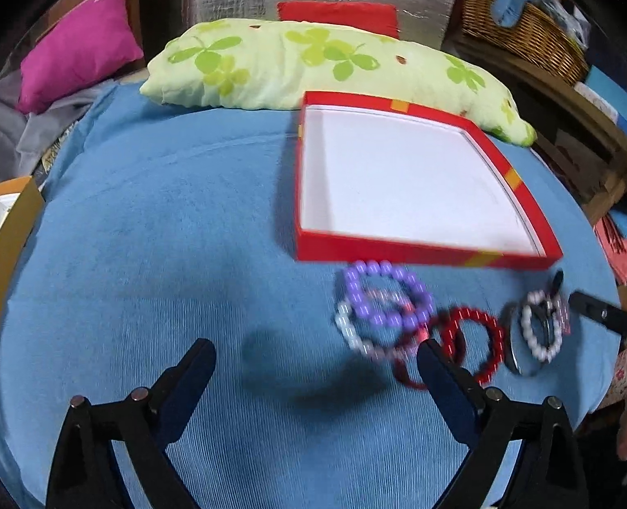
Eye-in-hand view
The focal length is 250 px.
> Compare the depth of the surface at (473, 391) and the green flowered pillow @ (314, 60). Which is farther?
the green flowered pillow @ (314, 60)
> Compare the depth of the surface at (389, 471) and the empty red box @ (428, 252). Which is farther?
the empty red box @ (428, 252)
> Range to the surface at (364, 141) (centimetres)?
26.1 centimetres
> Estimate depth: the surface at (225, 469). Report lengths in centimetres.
9.1 centimetres
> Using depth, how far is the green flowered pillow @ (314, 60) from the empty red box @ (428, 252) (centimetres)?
34.0 centimetres
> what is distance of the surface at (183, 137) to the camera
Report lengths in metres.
0.267 metres
